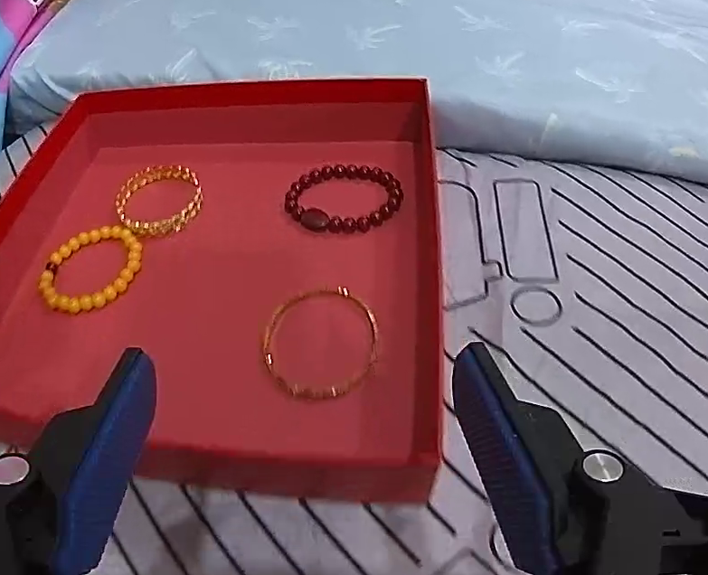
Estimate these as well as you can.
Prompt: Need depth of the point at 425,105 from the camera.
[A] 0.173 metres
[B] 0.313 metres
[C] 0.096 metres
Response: B

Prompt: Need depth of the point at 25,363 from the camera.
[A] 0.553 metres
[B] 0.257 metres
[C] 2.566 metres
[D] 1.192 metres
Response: B

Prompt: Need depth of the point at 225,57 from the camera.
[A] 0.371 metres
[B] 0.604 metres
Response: A

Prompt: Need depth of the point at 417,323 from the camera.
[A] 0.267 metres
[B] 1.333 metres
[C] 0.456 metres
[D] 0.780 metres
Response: A

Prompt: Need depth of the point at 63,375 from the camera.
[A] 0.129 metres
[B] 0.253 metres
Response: B

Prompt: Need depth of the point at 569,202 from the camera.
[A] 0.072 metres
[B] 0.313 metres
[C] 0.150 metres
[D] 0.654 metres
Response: B

